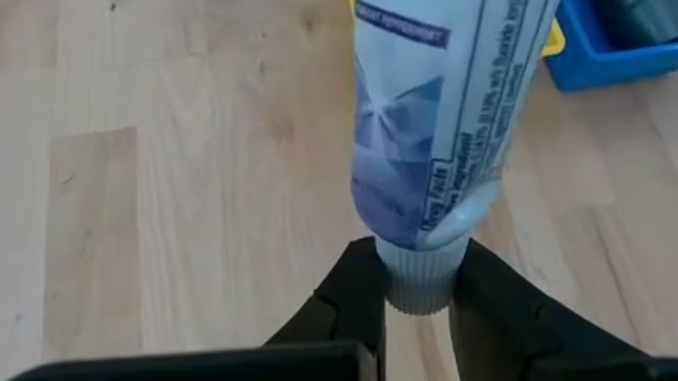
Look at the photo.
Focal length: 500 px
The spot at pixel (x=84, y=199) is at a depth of 28cm.
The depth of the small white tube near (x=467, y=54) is 6cm.
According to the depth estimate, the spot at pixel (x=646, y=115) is 31cm from the camera.
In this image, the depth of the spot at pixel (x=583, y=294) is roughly 27cm.
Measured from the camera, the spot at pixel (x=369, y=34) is 6cm away.
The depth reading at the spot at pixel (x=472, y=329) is 8cm.
